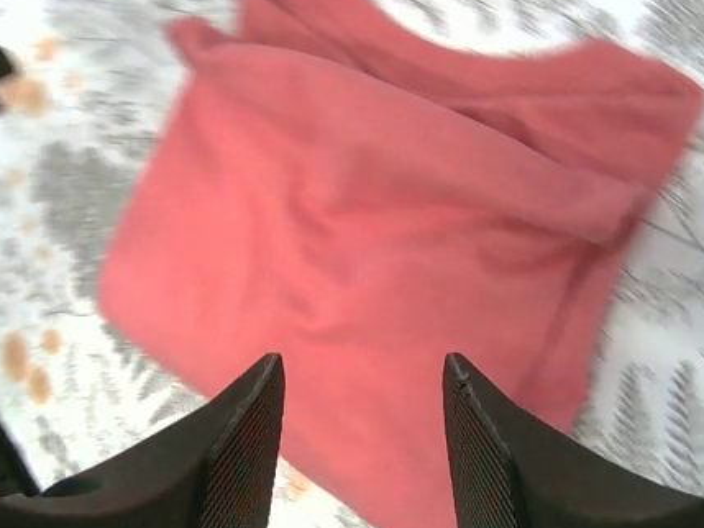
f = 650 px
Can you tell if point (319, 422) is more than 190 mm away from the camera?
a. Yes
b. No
a

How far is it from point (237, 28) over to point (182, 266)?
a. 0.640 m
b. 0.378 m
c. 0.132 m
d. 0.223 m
c

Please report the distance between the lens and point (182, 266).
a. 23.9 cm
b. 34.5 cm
b

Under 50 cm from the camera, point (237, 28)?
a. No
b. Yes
b

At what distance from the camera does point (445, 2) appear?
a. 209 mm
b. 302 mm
b

